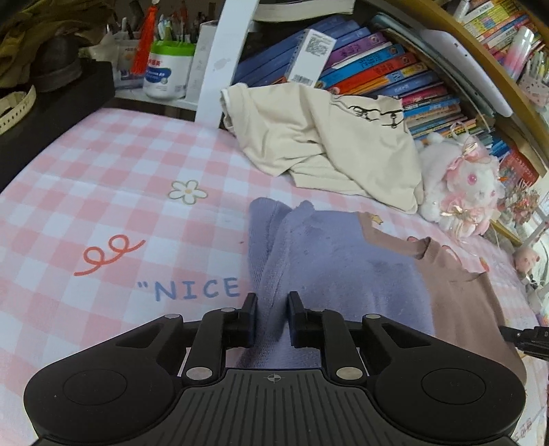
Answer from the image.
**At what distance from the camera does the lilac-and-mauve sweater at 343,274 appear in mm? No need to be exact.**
202 mm

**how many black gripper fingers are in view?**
There are two black gripper fingers in view.

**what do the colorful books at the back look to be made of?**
paper and cardboard

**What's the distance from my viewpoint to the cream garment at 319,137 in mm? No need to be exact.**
326 mm

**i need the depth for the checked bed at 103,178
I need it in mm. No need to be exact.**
212 mm

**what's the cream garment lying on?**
It's lying on the pink checked bedding.

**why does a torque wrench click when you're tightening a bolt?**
It clicks to tell you the set torque has been reached.

